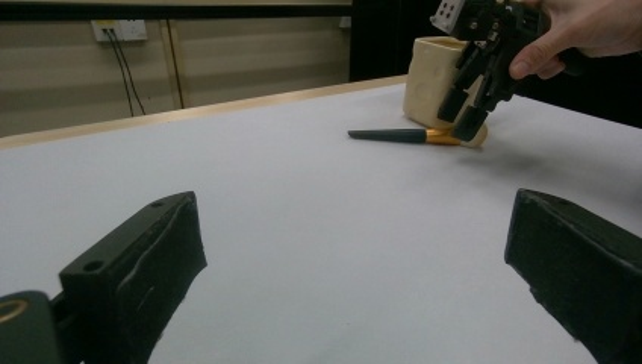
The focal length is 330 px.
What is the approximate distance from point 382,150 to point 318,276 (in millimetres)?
211

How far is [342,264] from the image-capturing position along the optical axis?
0.785ft

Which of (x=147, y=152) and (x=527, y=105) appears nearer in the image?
(x=147, y=152)

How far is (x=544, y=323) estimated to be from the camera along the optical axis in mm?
207

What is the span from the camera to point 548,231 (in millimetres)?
76

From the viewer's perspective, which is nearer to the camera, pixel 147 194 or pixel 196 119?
pixel 147 194

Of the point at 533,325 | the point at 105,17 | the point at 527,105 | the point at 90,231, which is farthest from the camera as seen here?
the point at 105,17

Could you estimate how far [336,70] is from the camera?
1906 mm

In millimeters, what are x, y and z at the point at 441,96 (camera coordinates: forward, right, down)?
(427, 156, -112)

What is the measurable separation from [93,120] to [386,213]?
141.4cm

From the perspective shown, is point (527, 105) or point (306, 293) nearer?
point (306, 293)

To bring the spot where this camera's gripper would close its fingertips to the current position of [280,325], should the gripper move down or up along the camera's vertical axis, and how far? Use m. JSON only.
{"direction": "down", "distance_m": 0.078}

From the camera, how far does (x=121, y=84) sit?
4.250 feet

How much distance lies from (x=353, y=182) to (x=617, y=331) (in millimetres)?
274

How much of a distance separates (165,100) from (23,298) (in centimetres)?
156.3

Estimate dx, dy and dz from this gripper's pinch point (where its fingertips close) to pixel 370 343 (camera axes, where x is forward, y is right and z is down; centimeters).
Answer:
(7.6, 1.8, 8.5)

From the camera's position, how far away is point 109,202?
284 mm

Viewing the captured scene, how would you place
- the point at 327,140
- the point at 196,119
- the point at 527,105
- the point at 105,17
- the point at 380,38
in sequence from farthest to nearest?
the point at 380,38 > the point at 105,17 > the point at 527,105 > the point at 196,119 > the point at 327,140

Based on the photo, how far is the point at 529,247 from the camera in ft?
0.269

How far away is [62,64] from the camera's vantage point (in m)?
1.160

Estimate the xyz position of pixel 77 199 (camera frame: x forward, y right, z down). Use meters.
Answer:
(0.286, -0.214, 0.015)

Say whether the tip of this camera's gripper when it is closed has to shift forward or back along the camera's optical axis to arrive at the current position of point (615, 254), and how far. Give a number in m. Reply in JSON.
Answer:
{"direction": "back", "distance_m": 0.053}

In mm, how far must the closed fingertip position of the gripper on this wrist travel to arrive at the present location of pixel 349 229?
163

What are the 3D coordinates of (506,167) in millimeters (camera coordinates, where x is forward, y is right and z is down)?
(380, 215, -17)

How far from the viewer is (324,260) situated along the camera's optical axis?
24.2 centimetres

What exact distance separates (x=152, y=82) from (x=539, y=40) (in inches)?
56.30

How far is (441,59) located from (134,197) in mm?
377
